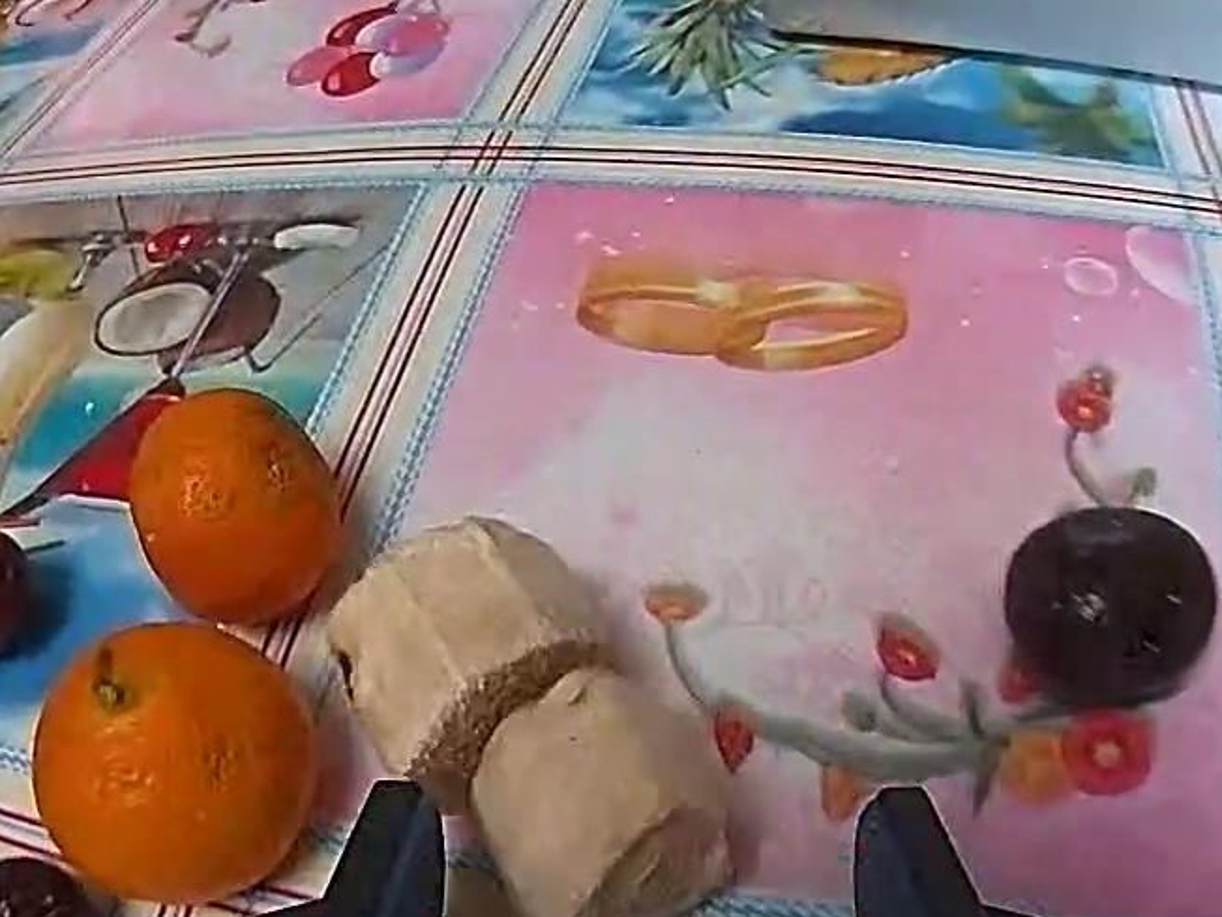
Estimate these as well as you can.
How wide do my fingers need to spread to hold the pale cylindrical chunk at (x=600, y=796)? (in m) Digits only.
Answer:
0.027
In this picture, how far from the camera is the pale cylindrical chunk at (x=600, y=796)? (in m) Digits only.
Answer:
0.116
